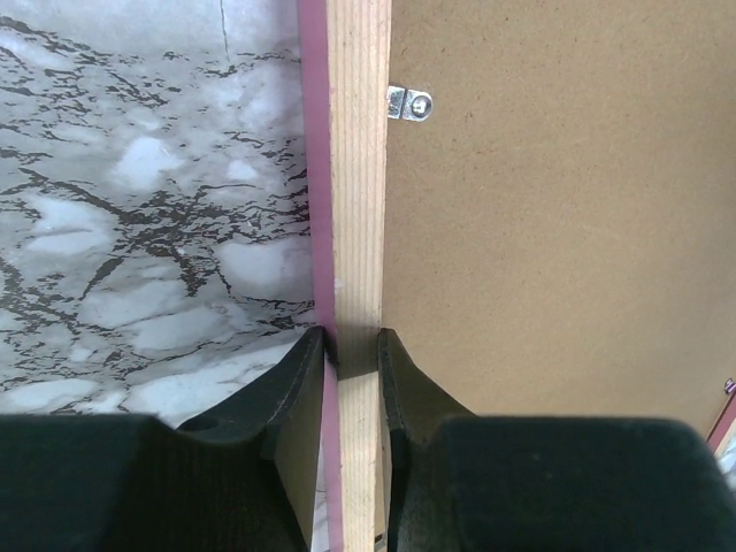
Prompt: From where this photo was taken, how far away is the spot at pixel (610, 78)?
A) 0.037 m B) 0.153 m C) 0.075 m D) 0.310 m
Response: B)

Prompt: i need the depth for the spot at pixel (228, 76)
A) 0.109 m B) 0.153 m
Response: A)

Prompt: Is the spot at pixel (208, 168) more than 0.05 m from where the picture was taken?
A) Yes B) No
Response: A)

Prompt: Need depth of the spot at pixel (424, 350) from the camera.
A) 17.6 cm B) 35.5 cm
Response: A)

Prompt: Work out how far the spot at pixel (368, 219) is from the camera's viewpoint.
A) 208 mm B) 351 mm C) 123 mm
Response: C)

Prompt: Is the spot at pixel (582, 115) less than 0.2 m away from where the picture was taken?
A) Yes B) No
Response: A)

